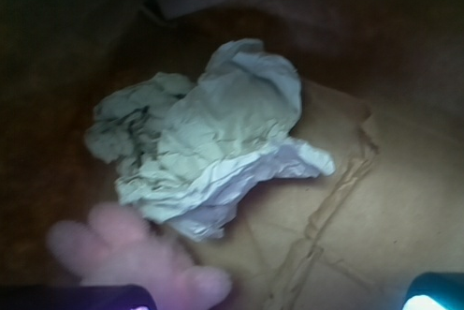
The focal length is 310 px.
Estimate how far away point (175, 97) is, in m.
0.10
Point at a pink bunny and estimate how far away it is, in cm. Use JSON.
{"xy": [161, 267], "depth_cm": 9.7}
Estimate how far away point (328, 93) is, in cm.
10.2
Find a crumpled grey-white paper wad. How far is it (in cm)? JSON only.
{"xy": [203, 136], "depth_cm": 8.1}
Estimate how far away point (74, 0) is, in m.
0.08
